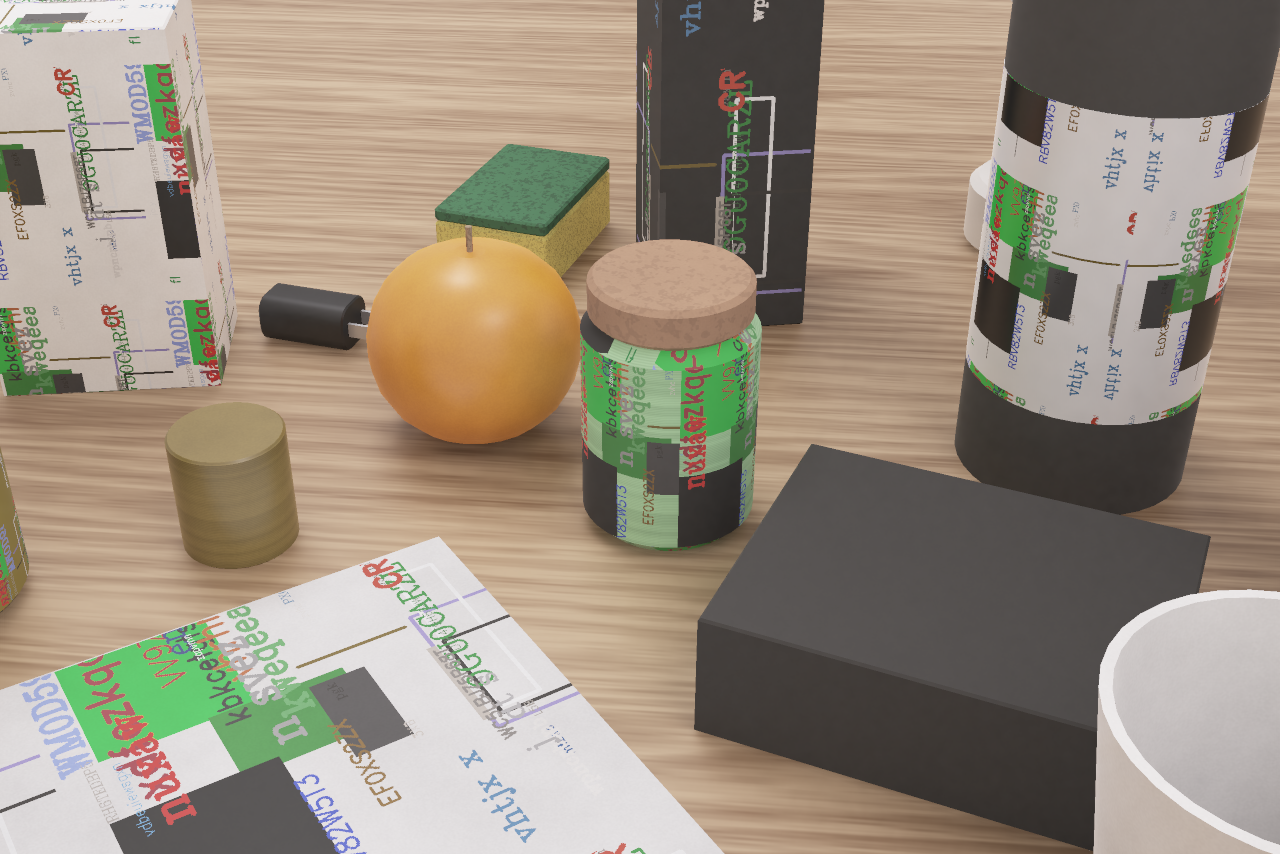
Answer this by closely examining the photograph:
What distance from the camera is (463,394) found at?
0.578m

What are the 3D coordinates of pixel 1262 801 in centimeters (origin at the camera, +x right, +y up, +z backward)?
(15.9, -9.5, -39.9)

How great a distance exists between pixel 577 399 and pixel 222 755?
0.232m

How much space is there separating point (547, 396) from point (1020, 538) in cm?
19.1

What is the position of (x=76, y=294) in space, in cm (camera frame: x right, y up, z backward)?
(-22.6, 5.3, -62.8)

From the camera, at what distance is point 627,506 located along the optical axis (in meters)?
0.548

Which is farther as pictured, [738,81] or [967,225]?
[967,225]

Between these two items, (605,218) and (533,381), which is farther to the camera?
(605,218)

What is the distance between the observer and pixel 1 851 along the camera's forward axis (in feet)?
1.443

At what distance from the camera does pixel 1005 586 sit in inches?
18.61

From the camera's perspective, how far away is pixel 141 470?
0.604 metres

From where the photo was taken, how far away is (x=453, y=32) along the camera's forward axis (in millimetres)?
1056

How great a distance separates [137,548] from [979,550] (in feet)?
0.968

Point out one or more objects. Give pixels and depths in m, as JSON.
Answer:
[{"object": "cylinder", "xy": [233, 484], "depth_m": 0.532}, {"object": "charger", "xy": [313, 316], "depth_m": 0.675}]

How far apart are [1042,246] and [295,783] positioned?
0.989ft

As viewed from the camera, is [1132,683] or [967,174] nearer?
[1132,683]

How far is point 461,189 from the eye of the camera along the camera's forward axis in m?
0.744

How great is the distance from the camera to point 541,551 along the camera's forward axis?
561 millimetres
